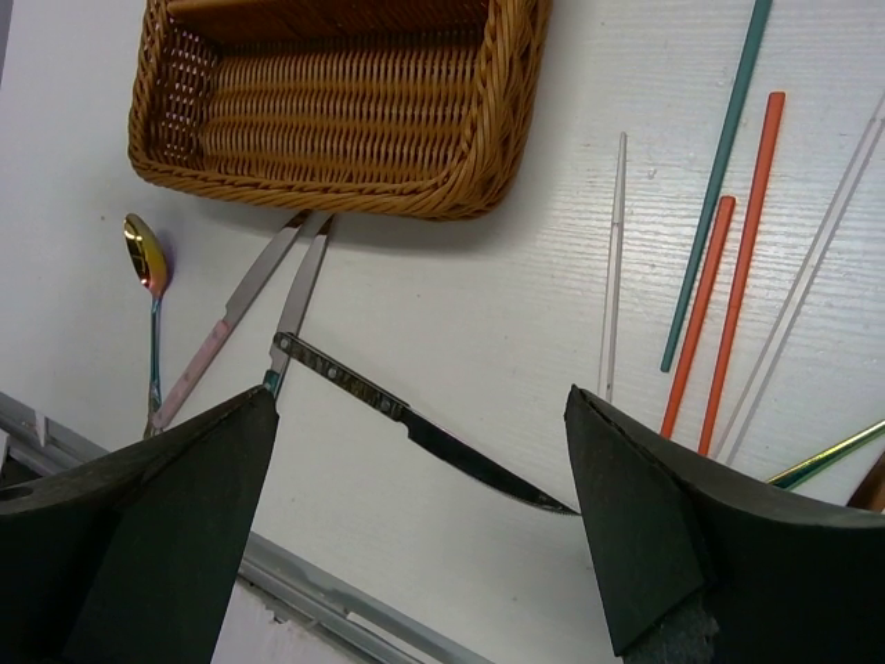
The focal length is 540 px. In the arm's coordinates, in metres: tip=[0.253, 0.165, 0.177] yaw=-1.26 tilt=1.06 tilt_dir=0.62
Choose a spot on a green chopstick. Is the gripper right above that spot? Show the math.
Green chopstick: pixel (754, 31)
Where the gripper would land: (577, 398)
Error right in the image ≈ 0.093 m
Error up in the image ≈ 0.178 m
Image right, in the arm's axes = (cos(yaw), sin(yaw)) = (cos(-1.26), sin(-1.26)) = (0.306, -0.952)
Image up, in the arm's axes = (-sin(yaw), cos(yaw)) = (0.952, 0.306)
Move = error right * image right + error up * image up = 0.093 * (0.306, -0.952) + 0.178 * (0.952, 0.306) = (0.198, -0.034) m
Goal = tip + move = (0.253, 0.165) + (0.198, -0.034) = (0.451, 0.131) m
Distance to move = sqrt(0.198^2 + (-0.034)^2) = 0.201 m
Lined up (within 0.02 m)? 0.201 >= 0.02, so no
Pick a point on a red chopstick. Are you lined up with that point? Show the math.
Red chopstick: pixel (776, 100)
Where the gripper would land: (577, 398)
Error right in the image ≈ 0.100 m
Error up in the image ≈ 0.140 m
Image right, in the arm's axes = (cos(yaw), sin(yaw)) = (cos(-1.26), sin(-1.26)) = (0.306, -0.952)
Image up, in the arm's axes = (-sin(yaw), cos(yaw)) = (0.952, 0.306)
Move = error right * image right + error up * image up = 0.100 * (0.306, -0.952) + 0.140 * (0.952, 0.306) = (0.164, -0.052) m
Goal = tip + move = (0.253, 0.165) + (0.164, -0.052) = (0.417, 0.113) m
Distance to move = sqrt(0.164^2 + (-0.052)^2) = 0.172 m
Lined up (within 0.02 m)? 0.172 >= 0.02, so no
